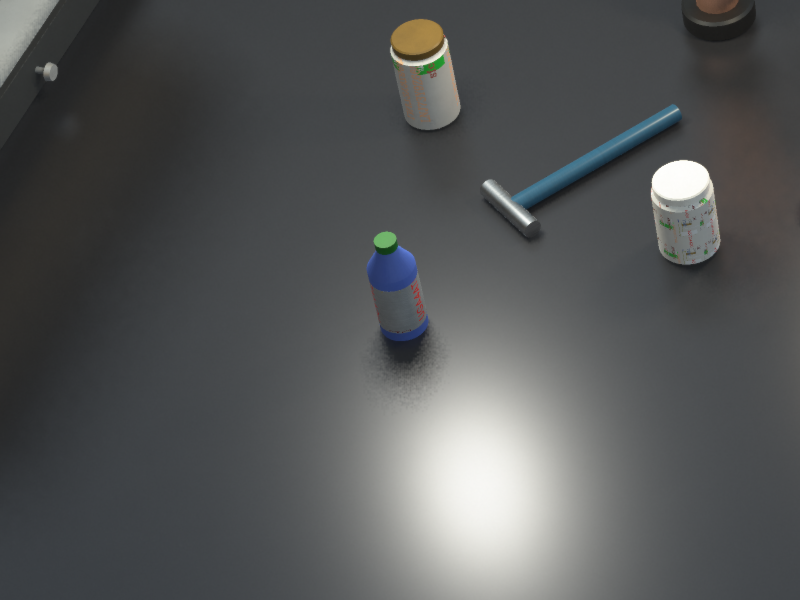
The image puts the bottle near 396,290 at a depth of 454 cm.
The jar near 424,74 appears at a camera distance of 481 cm.
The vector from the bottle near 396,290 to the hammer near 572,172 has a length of 36 cm.
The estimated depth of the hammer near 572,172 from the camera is 475 cm.
